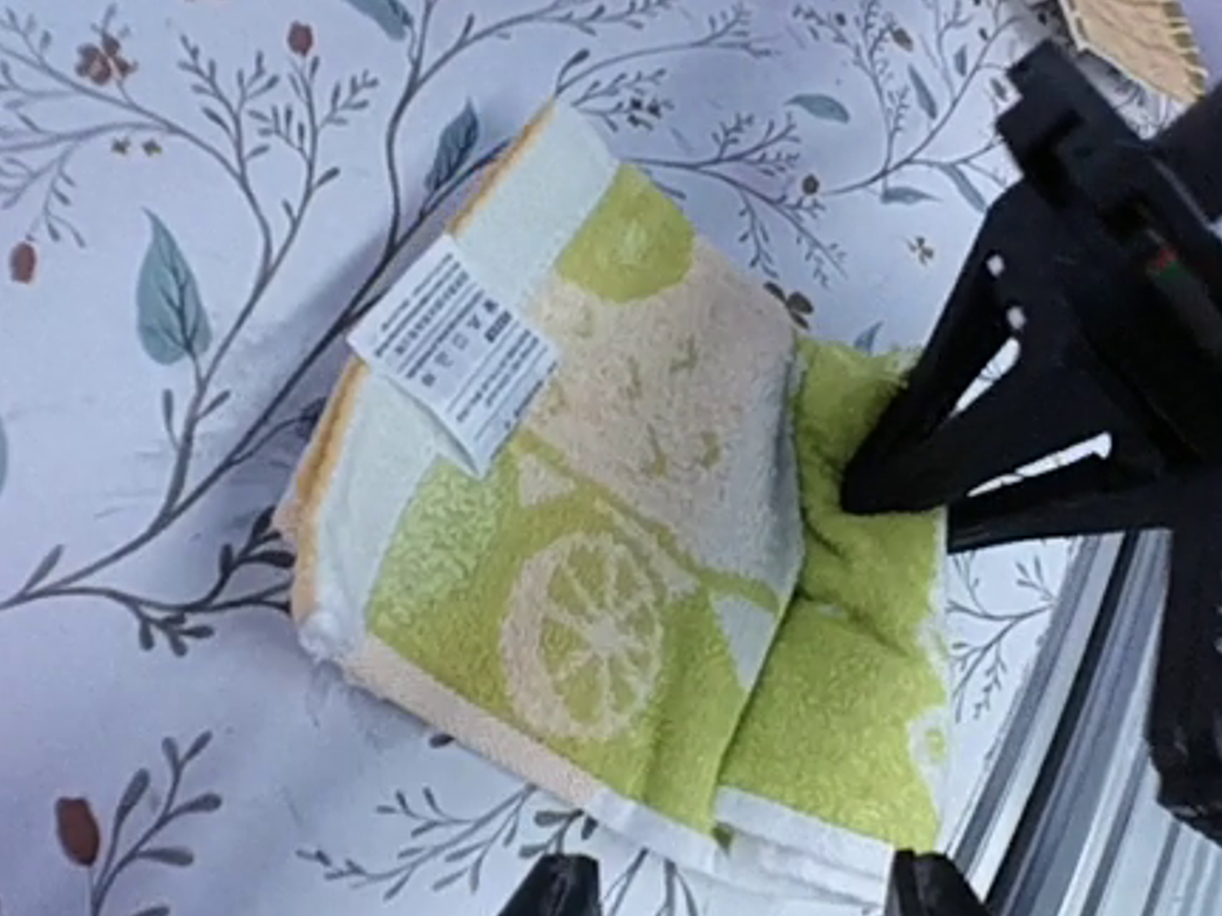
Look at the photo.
how wide the white label is? About 3.4 centimetres
The white label at (440,336) from the towel at (628,605), distance? About 6.1 centimetres
From the camera, how far is the towel at (628,605)? About 18.0 centimetres
What distance is the white label from the camera at? About 16.8 centimetres
